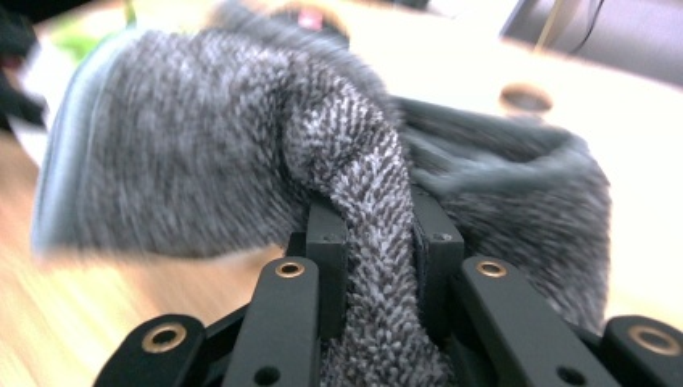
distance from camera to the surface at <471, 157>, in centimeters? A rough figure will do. 10 centimeters
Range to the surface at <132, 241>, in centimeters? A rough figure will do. 9 centimeters
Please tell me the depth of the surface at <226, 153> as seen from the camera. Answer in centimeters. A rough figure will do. 9 centimeters
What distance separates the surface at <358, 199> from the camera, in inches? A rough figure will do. 3 inches
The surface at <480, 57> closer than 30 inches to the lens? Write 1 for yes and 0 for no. 1
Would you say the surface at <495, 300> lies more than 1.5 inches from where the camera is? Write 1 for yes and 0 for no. 1
